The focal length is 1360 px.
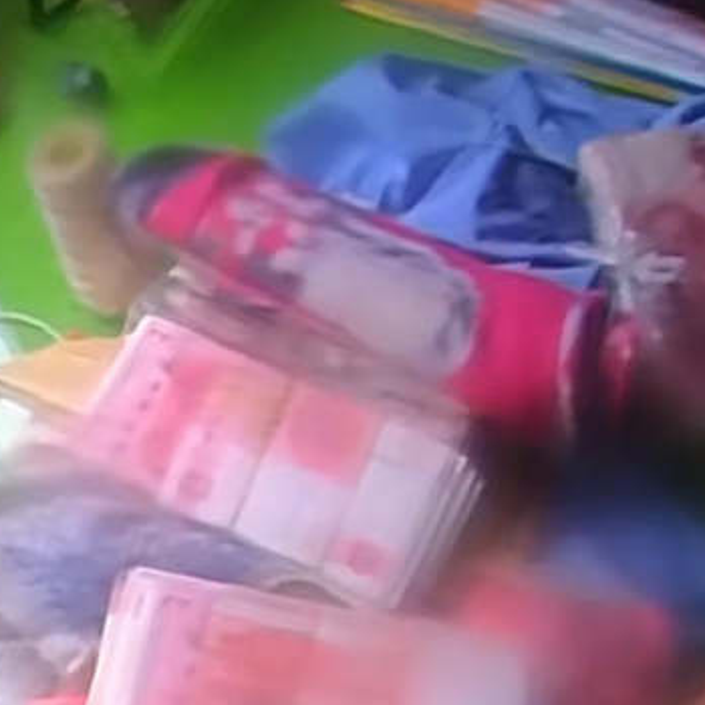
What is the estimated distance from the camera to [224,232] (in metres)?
0.683

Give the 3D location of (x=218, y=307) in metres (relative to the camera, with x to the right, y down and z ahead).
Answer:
(-0.067, -0.023, 0.678)

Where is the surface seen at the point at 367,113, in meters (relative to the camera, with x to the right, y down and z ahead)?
(0.009, -0.137, 0.770)

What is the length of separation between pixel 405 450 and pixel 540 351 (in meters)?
0.080

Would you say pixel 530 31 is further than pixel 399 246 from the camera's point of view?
Yes

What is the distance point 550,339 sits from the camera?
65.8 centimetres

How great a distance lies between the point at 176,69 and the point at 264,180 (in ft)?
0.940

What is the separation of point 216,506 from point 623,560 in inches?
8.00

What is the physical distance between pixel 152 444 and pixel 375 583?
121mm

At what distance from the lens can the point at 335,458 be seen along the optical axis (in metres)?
0.643

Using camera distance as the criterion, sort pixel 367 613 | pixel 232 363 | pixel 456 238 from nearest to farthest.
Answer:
pixel 367 613 < pixel 232 363 < pixel 456 238

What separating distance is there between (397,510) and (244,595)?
3.29 inches

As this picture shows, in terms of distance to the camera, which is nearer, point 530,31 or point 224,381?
point 224,381

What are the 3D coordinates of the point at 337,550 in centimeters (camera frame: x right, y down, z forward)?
(-0.7, 8.9, 61.7)

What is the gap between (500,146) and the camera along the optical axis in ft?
2.392

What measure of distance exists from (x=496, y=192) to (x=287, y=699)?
0.303m

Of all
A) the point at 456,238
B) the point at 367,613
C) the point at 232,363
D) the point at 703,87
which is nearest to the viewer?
the point at 367,613

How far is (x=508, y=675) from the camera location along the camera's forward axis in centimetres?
59.7

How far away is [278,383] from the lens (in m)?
0.660

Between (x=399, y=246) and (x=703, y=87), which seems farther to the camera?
(x=703, y=87)

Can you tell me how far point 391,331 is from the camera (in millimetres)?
654

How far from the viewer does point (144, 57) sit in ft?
3.117

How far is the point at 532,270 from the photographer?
0.716 meters
